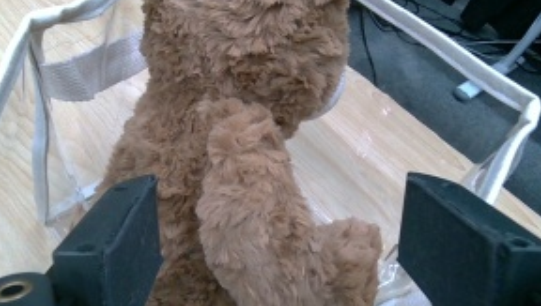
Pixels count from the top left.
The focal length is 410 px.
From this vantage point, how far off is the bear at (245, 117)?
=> 7.5 in
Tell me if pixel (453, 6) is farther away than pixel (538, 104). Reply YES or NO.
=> YES
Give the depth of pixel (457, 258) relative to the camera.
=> 3.1 in
